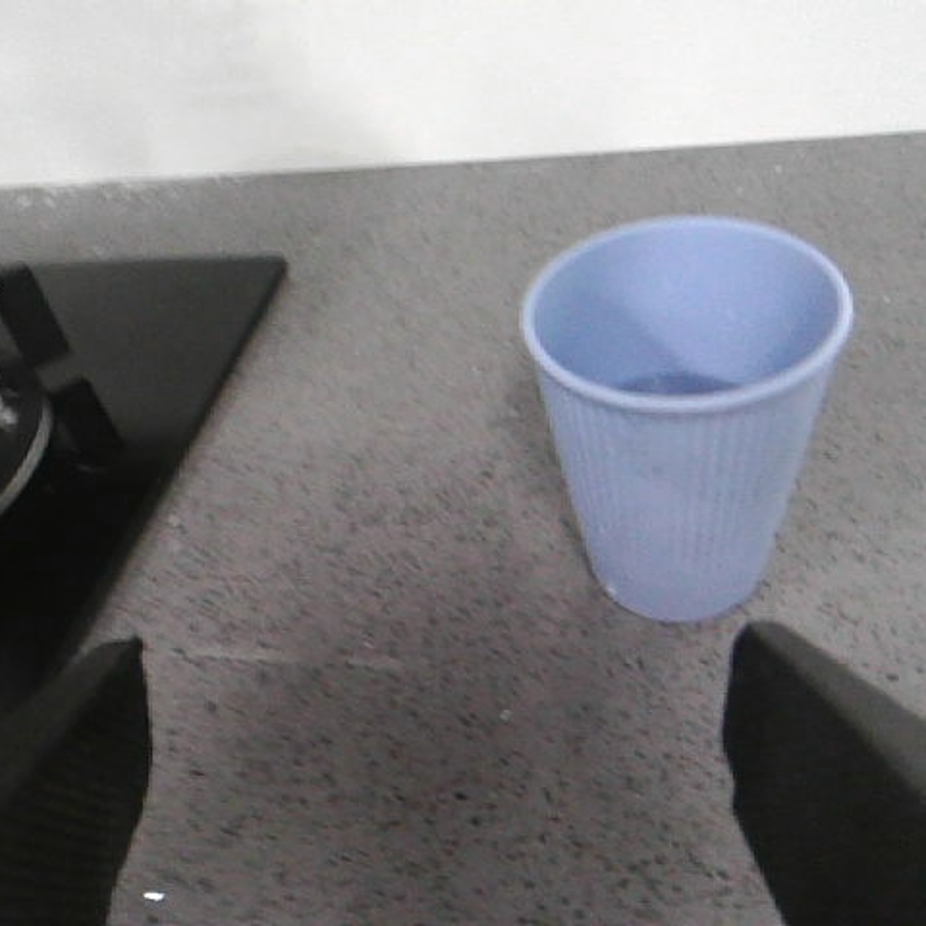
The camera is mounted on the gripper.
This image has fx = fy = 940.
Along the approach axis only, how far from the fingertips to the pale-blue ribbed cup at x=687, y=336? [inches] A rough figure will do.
approx. 7 inches
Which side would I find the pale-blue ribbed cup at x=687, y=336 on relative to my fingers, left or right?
right
